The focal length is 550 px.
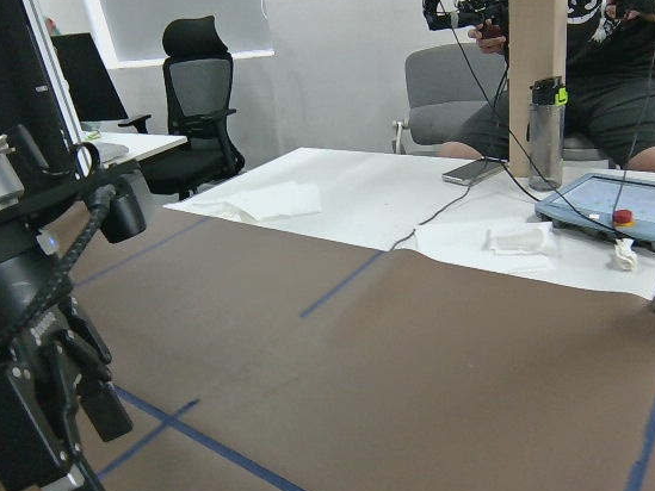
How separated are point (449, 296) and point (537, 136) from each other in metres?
0.628

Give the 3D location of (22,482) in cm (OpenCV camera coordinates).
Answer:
(-15.8, 12.3, 28.4)

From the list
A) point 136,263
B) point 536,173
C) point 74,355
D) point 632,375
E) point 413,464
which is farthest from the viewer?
point 536,173

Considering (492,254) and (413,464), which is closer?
(413,464)

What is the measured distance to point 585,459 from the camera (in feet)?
1.401

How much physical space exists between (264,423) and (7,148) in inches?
13.14

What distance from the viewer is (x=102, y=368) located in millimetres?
387

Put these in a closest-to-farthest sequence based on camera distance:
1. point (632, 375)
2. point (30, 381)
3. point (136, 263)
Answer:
point (30, 381) → point (632, 375) → point (136, 263)

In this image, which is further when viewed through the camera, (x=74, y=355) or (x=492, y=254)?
(x=492, y=254)

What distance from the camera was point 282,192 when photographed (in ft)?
4.968

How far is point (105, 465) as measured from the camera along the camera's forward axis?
0.522 m

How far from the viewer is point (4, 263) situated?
305mm

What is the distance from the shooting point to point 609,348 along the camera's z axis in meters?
0.543

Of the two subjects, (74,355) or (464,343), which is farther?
(464,343)

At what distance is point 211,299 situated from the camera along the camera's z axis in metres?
0.805

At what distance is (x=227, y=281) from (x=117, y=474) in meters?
0.379

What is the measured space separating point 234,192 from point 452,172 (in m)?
0.604

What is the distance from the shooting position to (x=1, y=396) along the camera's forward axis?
0.912 ft

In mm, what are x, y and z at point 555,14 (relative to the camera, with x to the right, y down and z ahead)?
(448, -454, 1082)

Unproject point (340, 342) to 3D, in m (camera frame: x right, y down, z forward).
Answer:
(0.015, 0.114, 0.640)

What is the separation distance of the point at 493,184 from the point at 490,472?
977 mm

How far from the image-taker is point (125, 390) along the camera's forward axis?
63.1 centimetres

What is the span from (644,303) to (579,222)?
1.319 ft
